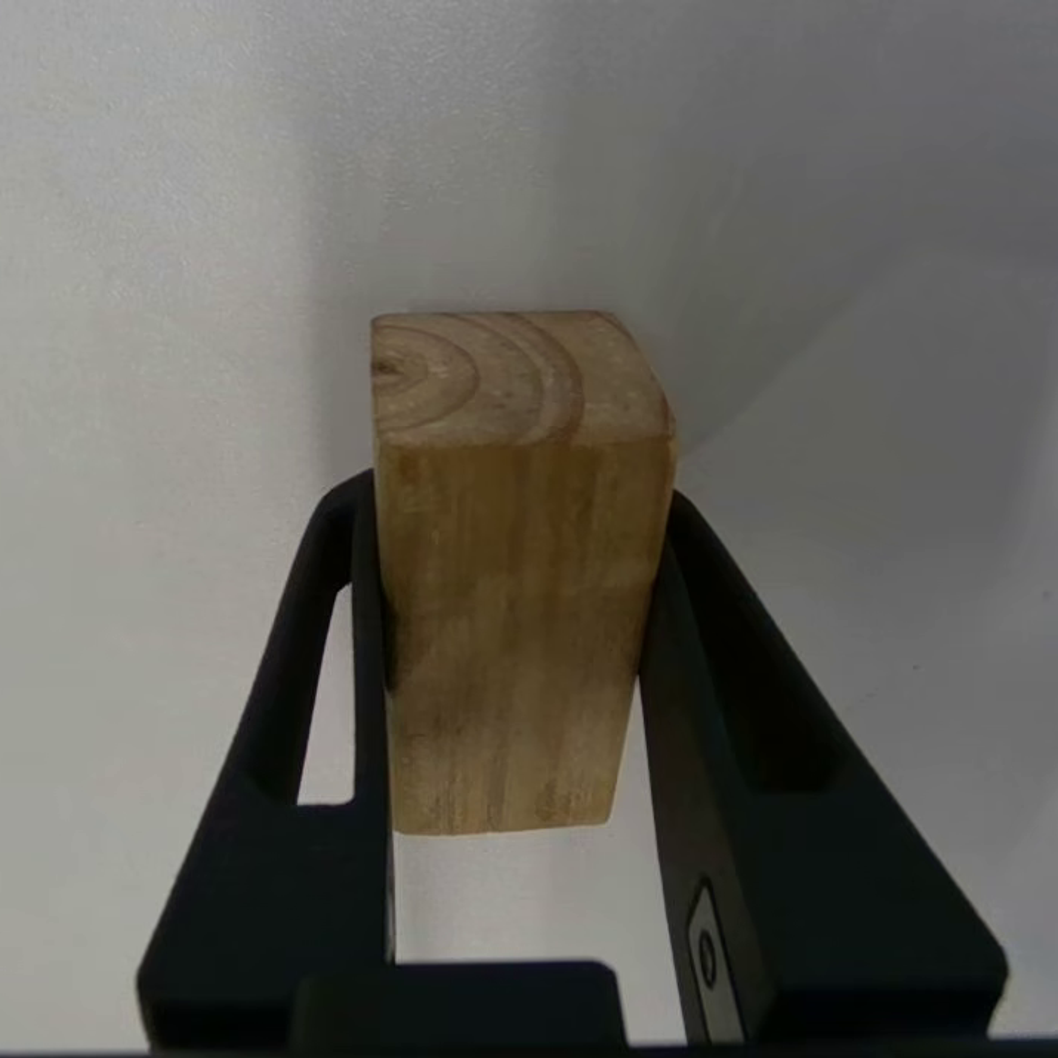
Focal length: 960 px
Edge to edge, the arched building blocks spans three centimetres.
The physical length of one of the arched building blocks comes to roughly six centimetres.
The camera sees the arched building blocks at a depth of ten centimetres.
